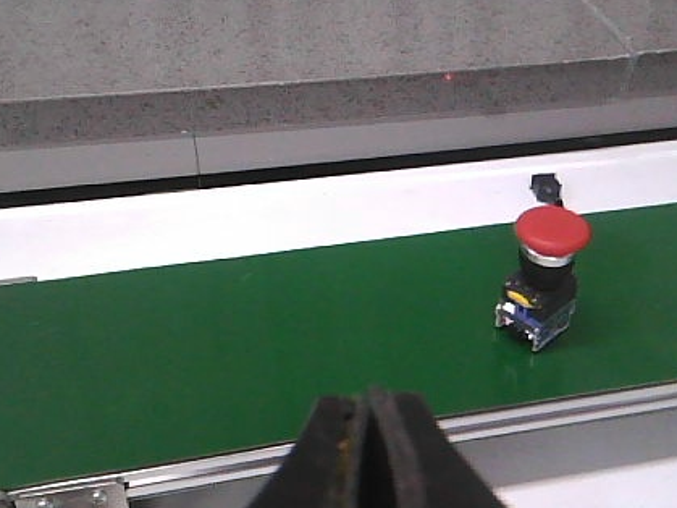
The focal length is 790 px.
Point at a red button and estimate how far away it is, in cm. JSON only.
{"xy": [553, 232], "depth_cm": 40.2}
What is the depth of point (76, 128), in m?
0.617
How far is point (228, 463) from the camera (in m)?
0.391
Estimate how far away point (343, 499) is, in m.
0.085
